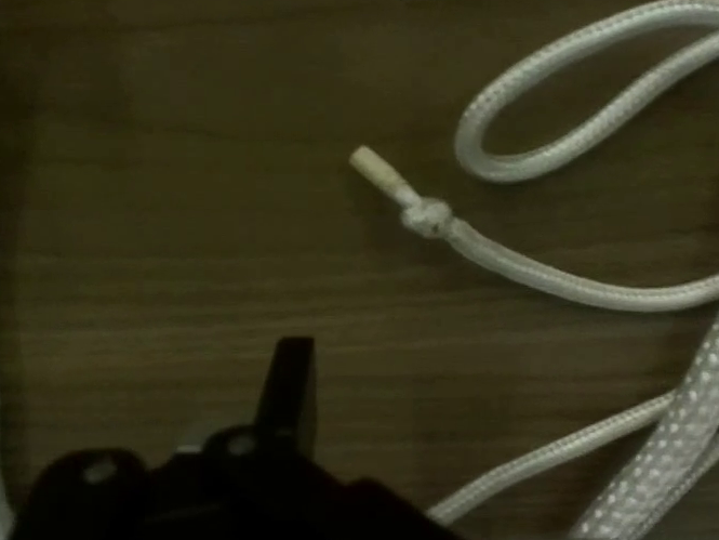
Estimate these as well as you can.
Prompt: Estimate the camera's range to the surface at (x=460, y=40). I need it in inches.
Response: That's 7.7 inches.

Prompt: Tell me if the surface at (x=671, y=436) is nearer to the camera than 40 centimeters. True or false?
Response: True

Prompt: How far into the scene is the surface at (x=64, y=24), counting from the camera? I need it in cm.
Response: Estimated at 19.4 centimeters.

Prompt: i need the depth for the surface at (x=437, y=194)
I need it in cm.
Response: Somewhere near 20.9 centimeters.

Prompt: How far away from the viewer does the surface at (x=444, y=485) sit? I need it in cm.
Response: Maybe 24.0 centimeters.

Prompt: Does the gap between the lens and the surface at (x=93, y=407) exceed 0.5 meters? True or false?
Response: False

